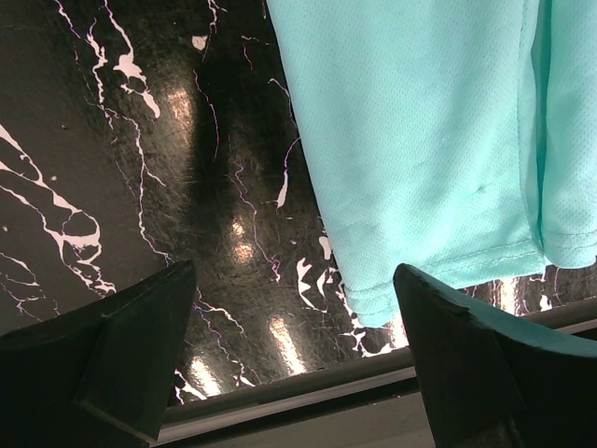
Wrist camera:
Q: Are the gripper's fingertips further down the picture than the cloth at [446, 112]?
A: Yes.
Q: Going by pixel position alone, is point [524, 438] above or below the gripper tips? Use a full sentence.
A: In the camera image, point [524, 438] is below the gripper tips.
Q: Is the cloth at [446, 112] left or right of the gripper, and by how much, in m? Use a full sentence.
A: Taken left-right from the claw, the cloth at [446, 112] is located 0.064 m to the right.
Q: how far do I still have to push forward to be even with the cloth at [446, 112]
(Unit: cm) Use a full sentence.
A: The forward offset of the cloth at [446, 112] from the gripper's fingertips along the gripper's axis is 5.6 cm.
